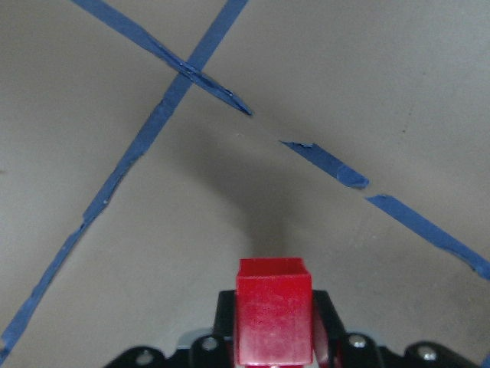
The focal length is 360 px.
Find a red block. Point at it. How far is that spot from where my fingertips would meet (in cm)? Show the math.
Where the fingertips would meet: pixel (272, 312), depth ≈ 16.0 cm
Red block: pixel (274, 295), depth ≈ 13.6 cm
Ahead = object depth - fingertip depth = 13.6 - 16.0 = -2.4 cm
Right of the fingertips ≈ -0.1 cm
Down from the fingertips ≈ -1.5 cm
Distance = sqrt(ahead^2 + right^2 + down^2) = sqrt((-2.4)^2 + (-0.1)^2 + (-1.5)^2) = 2.8 cm
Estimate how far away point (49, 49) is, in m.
0.208
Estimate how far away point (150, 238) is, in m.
0.208
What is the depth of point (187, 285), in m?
0.208
